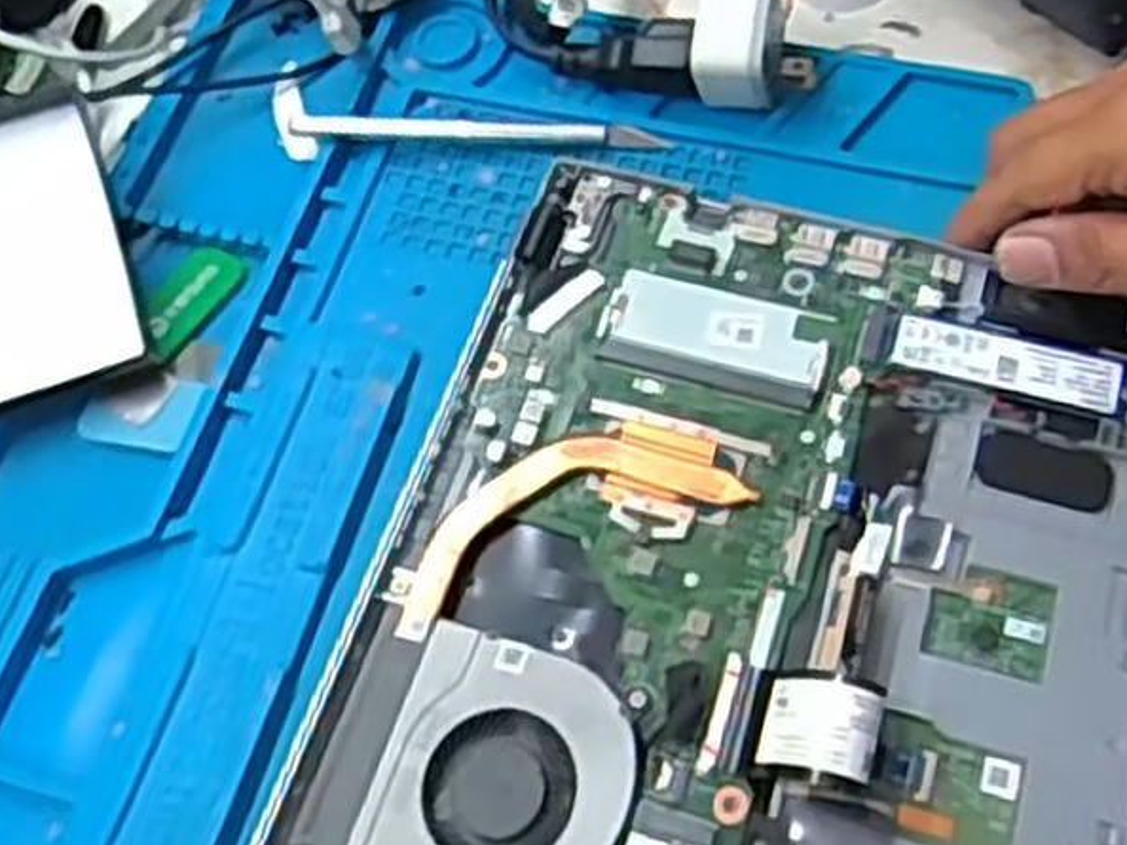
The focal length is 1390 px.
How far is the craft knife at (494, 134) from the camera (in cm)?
50.4
